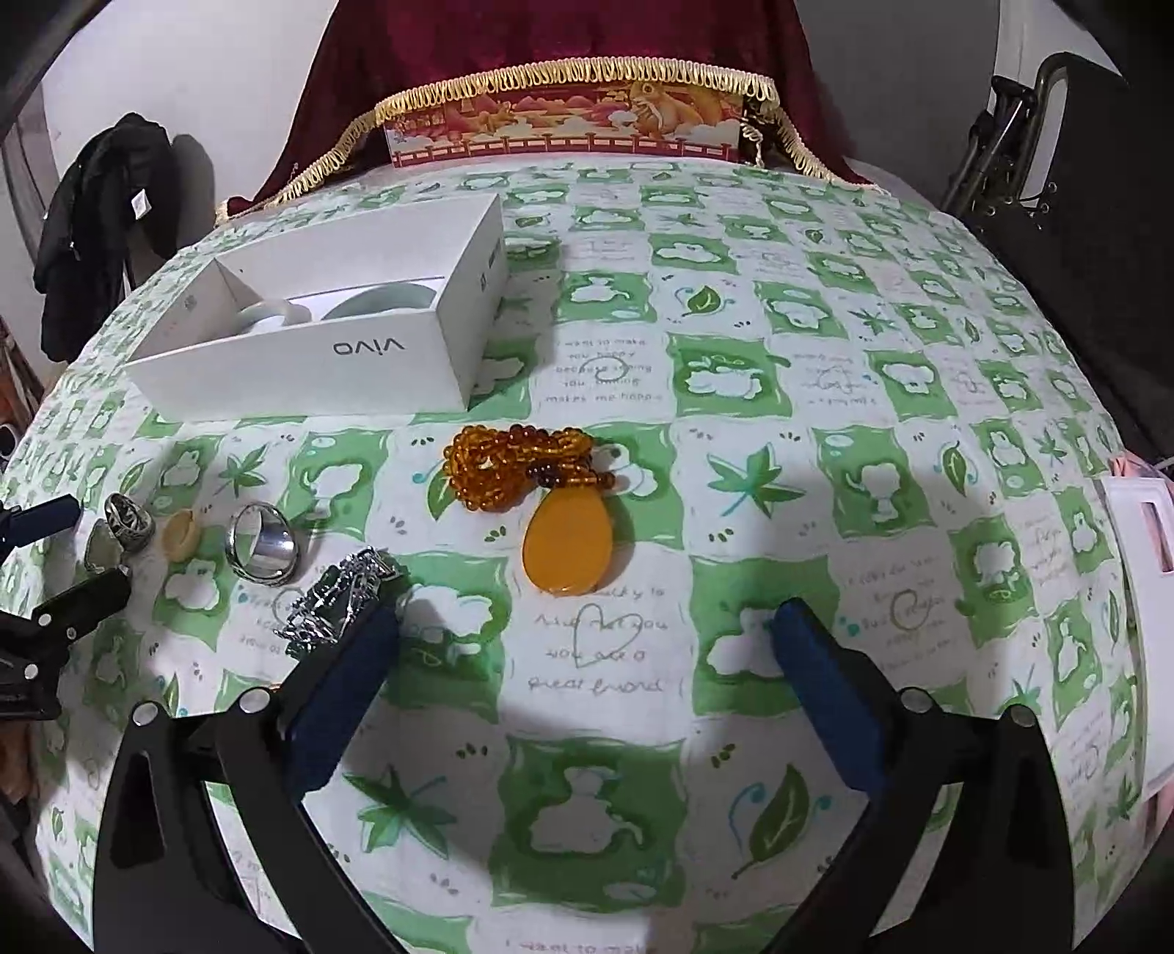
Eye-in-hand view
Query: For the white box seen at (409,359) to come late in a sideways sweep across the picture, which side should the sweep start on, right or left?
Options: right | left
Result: right
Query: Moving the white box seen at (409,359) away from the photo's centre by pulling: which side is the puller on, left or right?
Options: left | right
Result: left
